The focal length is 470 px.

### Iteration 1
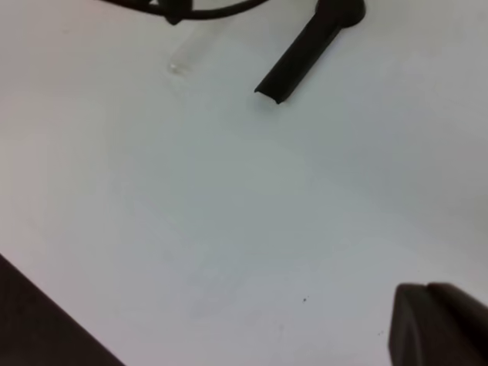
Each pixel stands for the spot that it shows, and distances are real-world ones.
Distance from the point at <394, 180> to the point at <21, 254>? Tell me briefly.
Approximately 27.5 centimetres.

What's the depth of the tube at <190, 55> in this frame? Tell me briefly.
39.6 centimetres.


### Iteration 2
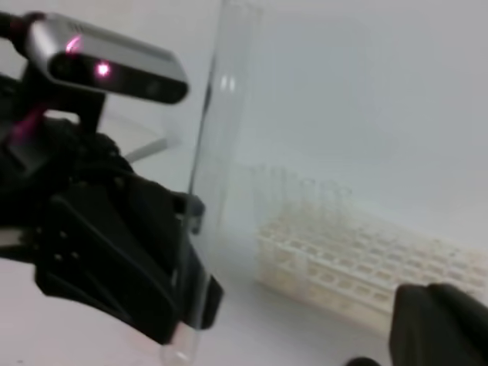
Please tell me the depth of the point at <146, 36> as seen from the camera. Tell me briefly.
Roughly 79.8 centimetres.

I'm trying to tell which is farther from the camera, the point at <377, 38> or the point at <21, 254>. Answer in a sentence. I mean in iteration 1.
The point at <377, 38> is more distant.

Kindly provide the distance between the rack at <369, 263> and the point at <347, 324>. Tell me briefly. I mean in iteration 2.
About 6.7 centimetres apart.

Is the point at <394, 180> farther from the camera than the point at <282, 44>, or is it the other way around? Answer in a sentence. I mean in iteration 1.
It's the point at <282, 44>.

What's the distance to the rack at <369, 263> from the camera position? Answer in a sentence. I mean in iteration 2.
The rack at <369, 263> sits about 49.4 centimetres away.

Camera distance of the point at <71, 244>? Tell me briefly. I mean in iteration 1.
33.8 centimetres, roughly.

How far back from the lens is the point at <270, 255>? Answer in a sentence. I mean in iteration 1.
I'd estimate 32.7 centimetres.

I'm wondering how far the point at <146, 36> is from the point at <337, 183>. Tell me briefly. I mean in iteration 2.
About 40.4 centimetres.

